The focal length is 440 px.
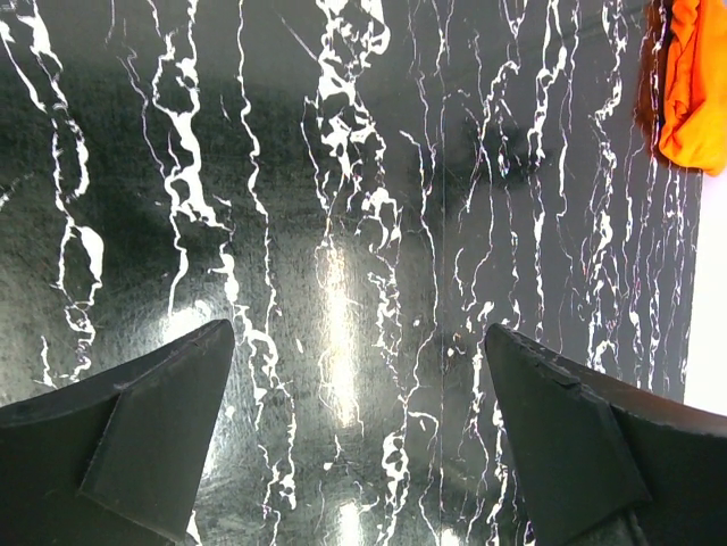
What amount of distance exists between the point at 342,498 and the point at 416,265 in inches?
7.28

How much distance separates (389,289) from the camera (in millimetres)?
333

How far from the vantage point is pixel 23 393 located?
8.42 inches

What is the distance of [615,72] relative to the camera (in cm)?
47.3

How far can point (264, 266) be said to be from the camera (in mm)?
276

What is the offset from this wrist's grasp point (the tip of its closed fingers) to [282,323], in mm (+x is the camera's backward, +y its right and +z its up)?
(-139, -52, -11)

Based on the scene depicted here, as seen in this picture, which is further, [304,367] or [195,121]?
[304,367]

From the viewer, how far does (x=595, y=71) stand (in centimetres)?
45.3

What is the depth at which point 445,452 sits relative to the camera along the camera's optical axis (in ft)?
1.279

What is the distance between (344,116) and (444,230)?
0.122 metres

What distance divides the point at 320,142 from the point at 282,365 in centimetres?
14.8

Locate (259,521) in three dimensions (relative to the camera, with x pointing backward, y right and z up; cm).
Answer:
(-29.5, -7.1, -16.4)

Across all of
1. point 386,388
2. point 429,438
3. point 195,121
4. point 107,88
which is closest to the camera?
point 107,88

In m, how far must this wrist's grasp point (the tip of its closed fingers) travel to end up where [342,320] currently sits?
0.165

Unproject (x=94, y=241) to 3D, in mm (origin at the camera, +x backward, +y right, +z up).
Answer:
(-224, -138, 18)

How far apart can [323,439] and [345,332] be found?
0.078 meters

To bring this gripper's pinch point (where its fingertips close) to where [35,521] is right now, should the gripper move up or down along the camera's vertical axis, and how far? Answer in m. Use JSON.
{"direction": "down", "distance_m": 0.017}

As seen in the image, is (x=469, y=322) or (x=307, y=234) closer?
(x=307, y=234)

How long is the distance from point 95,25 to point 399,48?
189mm

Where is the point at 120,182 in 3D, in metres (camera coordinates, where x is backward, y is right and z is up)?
(-0.227, -0.126, 0.049)

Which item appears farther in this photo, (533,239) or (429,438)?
(533,239)

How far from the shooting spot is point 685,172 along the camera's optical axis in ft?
1.957

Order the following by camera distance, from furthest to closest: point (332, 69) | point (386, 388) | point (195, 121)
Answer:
point (386, 388), point (332, 69), point (195, 121)

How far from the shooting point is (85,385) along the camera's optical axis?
3.50 inches

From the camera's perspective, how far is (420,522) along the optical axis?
1.255 feet

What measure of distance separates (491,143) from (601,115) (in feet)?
0.593

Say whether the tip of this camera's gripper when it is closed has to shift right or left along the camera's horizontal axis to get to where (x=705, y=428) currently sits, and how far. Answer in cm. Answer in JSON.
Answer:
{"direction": "right", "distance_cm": 5.4}
